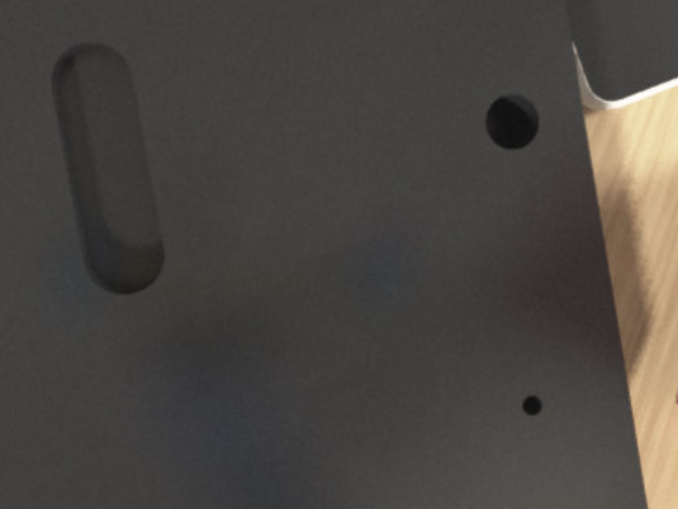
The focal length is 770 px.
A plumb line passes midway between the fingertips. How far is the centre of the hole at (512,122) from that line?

About 6.9 cm.

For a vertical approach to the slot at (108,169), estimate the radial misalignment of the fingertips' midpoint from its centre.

About 4.7 cm.

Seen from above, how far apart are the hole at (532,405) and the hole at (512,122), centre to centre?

About 7.5 cm.

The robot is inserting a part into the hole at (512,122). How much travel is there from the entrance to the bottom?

About 1.7 cm.

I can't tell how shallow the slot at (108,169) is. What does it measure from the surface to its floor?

About 0.8 cm.

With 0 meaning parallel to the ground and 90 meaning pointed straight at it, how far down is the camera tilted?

About 78 degrees.

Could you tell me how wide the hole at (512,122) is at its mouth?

About 1.5 cm.

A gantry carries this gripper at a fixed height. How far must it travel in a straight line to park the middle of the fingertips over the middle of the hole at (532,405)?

About 7.9 cm.

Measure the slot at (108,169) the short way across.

About 2.0 cm.

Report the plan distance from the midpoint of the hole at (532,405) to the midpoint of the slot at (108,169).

About 12.6 cm.

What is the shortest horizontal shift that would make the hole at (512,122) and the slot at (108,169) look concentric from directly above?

About 10.5 cm.

